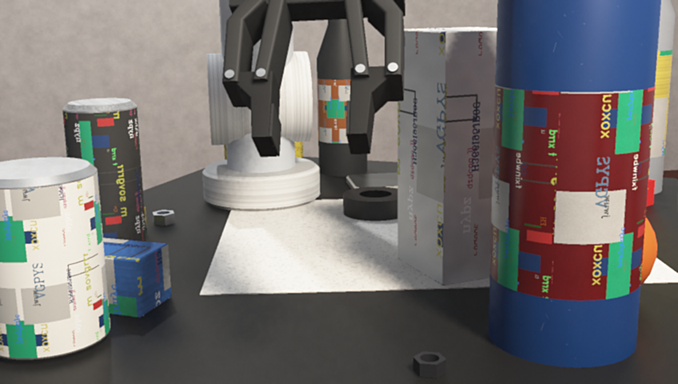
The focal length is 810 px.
| the nut at 163,218 distance to camera | 76.5cm |
| the can at 50,260 distance from viewpoint | 46.1cm |
| the spot at pixel 359,244 range from camera | 69.6cm |
| the spot at pixel 499,105 vs the spot at pixel 113,150 closest | the spot at pixel 499,105 |
| the spot at pixel 321,69 minus the spot at pixel 6,358 depth | 48.5cm |
| the can at 50,260 distance from the spot at pixel 359,244 | 29.6cm |
| the box at 447,153 observed depth | 56.9cm |
| the spot at pixel 131,197 z distance from camera | 60.2cm |
